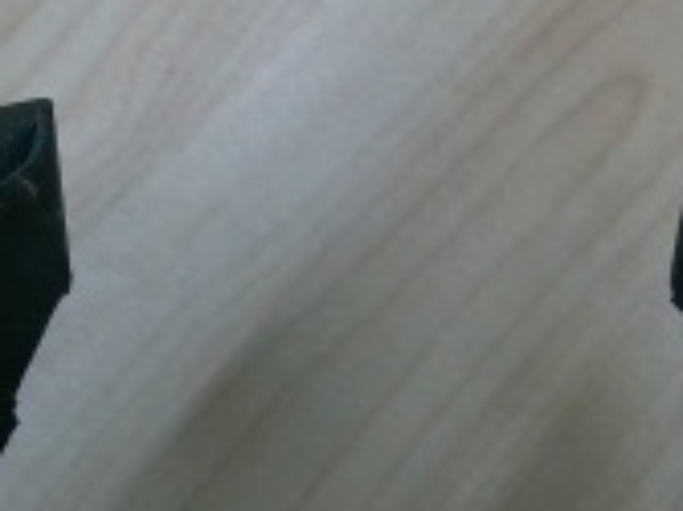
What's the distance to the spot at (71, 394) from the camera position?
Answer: Maybe 5.0 inches.
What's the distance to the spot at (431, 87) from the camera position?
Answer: Maybe 5.4 inches.
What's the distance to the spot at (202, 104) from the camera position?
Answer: Maybe 5.5 inches.
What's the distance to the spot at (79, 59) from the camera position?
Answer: Maybe 5.7 inches.
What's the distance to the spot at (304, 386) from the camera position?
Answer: Maybe 4.9 inches.
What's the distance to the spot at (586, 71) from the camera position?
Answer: Maybe 5.4 inches.
